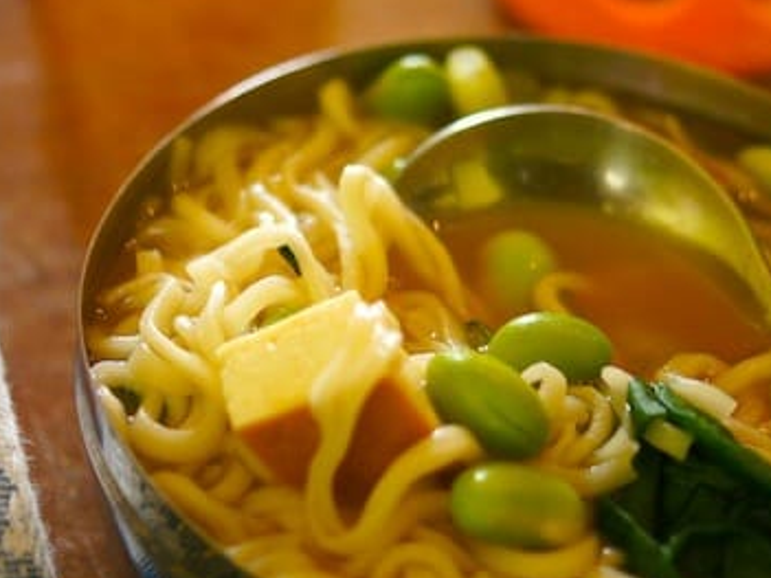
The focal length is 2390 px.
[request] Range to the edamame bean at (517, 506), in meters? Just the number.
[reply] 0.299
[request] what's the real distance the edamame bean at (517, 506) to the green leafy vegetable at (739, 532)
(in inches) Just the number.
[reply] 1.1
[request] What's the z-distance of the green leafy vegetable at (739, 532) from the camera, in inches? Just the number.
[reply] 11.8
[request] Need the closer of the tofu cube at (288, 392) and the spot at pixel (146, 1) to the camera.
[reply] tofu cube at (288, 392)
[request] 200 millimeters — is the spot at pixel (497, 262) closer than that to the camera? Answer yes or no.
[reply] no
